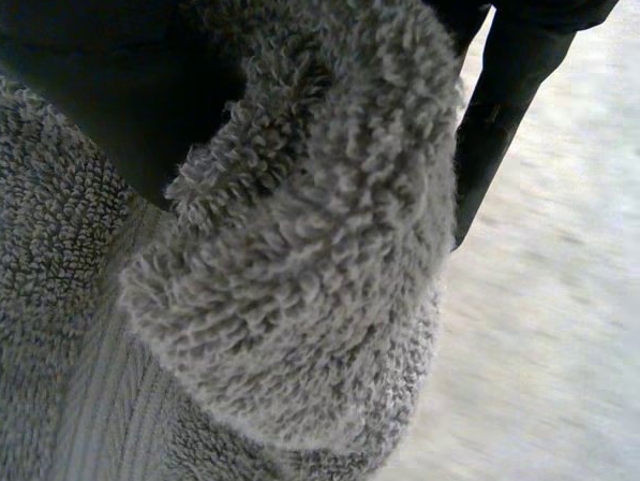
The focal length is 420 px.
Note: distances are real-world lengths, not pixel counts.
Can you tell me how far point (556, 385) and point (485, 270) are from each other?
151 mm

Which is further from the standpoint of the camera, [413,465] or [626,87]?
[626,87]

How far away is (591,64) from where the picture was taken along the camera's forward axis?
25.25 inches

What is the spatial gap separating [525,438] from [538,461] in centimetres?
2.5

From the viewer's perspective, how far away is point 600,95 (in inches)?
24.57

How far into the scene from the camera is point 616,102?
62.1 cm

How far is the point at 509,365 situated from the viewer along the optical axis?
1.595ft

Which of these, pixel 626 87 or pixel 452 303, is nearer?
pixel 452 303

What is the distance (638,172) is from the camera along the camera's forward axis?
58.4 cm

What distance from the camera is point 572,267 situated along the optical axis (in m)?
0.531

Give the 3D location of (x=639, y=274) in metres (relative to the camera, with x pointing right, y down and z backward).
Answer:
(0.401, 0.042, -0.534)

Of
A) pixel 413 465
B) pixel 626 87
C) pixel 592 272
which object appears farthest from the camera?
pixel 626 87

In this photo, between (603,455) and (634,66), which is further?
(634,66)

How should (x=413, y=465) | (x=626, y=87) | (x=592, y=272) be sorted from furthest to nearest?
(x=626, y=87) > (x=592, y=272) > (x=413, y=465)

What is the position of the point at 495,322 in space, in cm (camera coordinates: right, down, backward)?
(20.7, 9.7, -50.1)

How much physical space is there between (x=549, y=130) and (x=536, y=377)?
1.115 ft

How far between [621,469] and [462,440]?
0.565 feet

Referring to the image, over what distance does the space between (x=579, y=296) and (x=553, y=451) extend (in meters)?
0.182

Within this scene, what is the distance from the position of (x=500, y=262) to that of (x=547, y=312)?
7.9 cm

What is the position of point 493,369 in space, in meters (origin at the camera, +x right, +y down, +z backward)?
(0.198, 0.147, -0.483)

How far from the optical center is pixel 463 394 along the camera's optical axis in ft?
1.548

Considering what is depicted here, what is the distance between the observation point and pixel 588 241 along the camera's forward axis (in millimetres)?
545

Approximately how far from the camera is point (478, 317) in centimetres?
50.2
